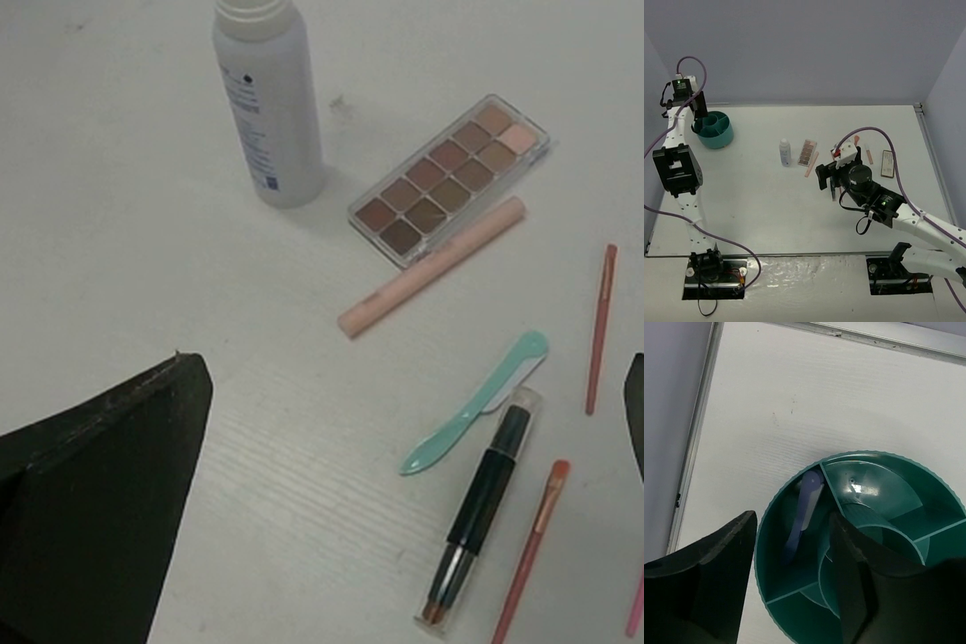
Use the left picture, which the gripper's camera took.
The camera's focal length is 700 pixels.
(1) What advance is still needed to bring the fingertips level with the bottle at [268, 98]? Round it.
Solution: 20 centimeters
(2) What side-to-side motion aligns the claw with the bottle at [268, 98]? Round it.
Solution: left 7 centimeters
